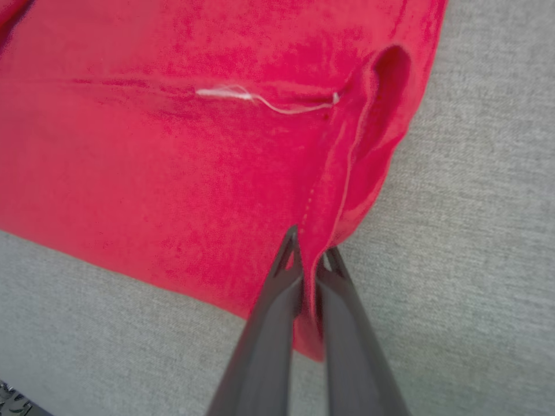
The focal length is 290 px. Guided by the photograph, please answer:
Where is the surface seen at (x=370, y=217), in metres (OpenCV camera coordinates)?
(0.036, 0.004, 0.108)

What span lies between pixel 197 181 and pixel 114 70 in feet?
0.243

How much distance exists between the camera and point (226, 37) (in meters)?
0.127

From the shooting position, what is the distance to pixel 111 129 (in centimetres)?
14.3

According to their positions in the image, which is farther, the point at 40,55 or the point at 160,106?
the point at 40,55

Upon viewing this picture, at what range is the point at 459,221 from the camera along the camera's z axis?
0.322ft

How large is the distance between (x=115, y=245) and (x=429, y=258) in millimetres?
141

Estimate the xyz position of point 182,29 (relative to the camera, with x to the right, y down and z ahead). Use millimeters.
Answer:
(-44, -84, 134)

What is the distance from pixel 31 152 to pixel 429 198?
0.201 metres

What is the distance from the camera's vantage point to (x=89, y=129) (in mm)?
146

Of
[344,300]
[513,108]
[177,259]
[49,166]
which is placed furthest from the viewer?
[49,166]

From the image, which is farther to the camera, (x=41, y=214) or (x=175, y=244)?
(x=41, y=214)

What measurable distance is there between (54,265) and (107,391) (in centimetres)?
7.4

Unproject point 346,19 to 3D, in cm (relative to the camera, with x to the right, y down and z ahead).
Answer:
(2.8, -7.5, 11.0)

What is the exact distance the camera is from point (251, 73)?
0.399ft

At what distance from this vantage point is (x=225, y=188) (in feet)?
0.409

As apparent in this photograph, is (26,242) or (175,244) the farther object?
(26,242)

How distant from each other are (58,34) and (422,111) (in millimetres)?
196

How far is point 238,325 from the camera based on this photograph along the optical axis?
125 millimetres

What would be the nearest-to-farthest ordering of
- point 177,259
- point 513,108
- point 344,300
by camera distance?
point 344,300
point 513,108
point 177,259

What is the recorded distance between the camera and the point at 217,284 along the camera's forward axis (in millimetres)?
125

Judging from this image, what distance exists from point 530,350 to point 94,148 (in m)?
0.203

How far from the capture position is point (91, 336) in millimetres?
156
